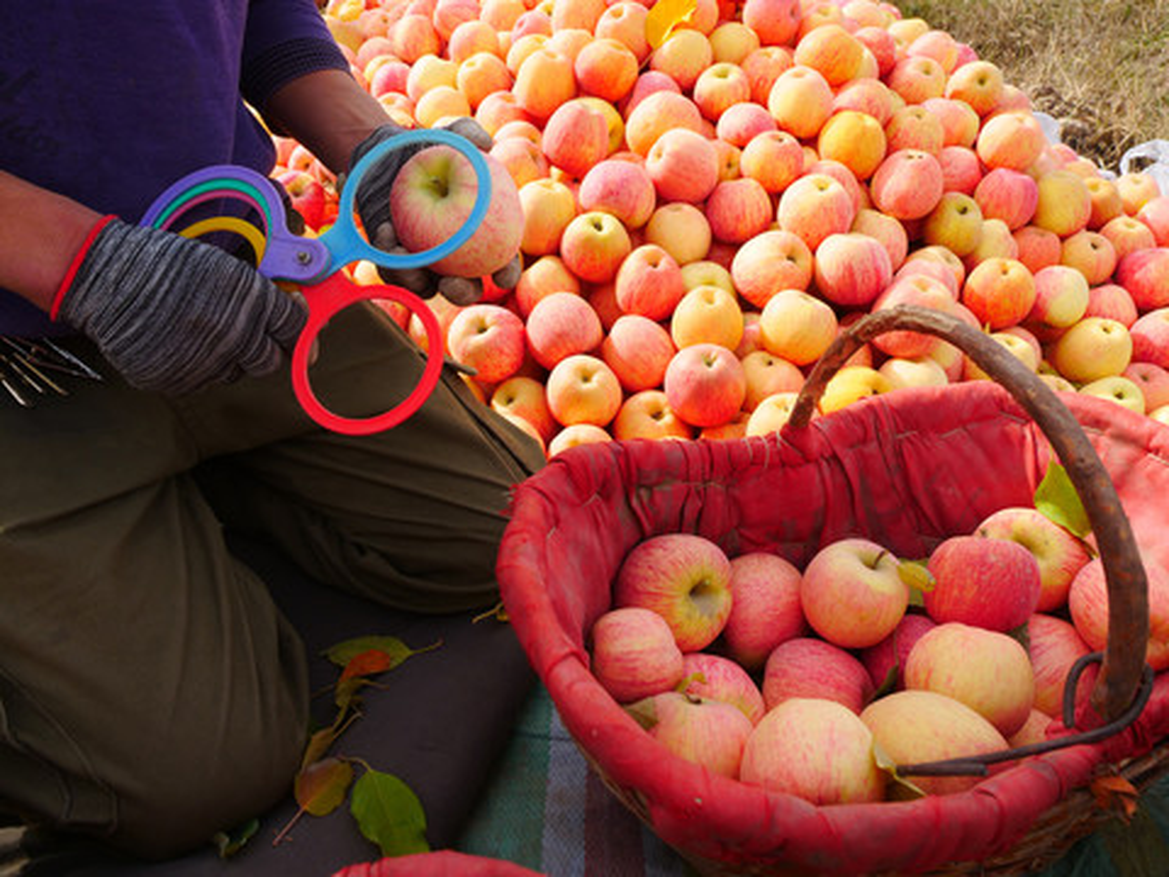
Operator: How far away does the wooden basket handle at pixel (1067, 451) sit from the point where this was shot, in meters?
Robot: 0.527
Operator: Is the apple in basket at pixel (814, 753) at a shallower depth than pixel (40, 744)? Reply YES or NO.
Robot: YES
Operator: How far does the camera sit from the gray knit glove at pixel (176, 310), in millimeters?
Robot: 630
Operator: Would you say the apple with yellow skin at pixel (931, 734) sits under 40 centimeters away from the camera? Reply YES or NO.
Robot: NO
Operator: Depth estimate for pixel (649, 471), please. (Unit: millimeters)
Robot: 778
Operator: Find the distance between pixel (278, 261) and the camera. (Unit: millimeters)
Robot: 646
